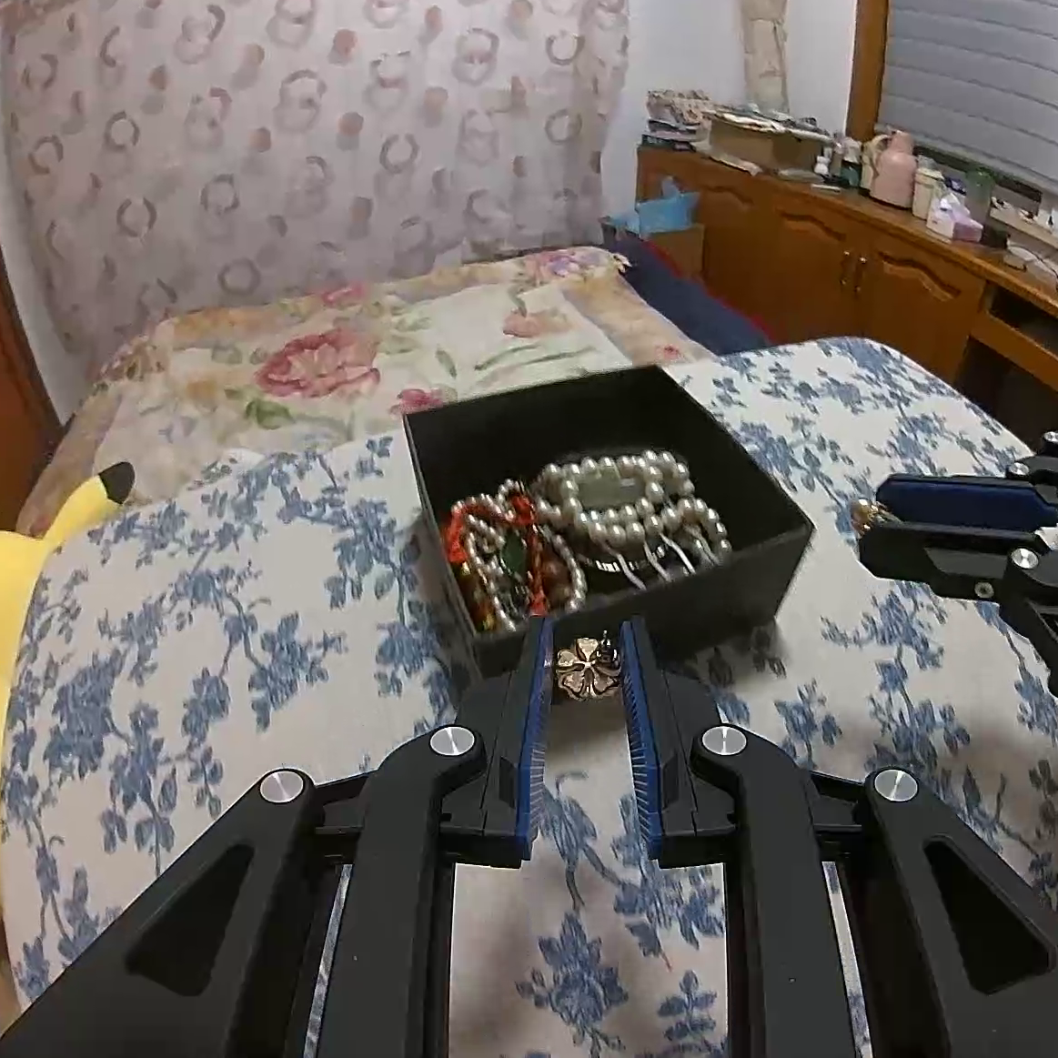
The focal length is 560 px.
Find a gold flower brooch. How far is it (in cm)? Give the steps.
Location: (583, 664)
Opposite edges: (582, 637), (591, 699)
Size in pixels = sqrt((591 - 582)^2 + (699 - 637)^2) = 63 px
Actual size ≈ 1.5 cm
Distance from the camera = focal length * actual size / size in pixels = 560 * 1.5 / 63 = 13.3 cm
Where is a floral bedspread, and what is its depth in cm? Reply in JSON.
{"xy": [407, 348], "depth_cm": 101.7}
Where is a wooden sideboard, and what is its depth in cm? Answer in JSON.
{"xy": [861, 256], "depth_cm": 130.0}
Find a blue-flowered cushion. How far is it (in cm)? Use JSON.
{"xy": [225, 649], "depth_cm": 20.5}
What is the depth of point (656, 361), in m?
0.969
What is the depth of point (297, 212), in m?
1.566
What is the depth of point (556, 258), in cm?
136.5
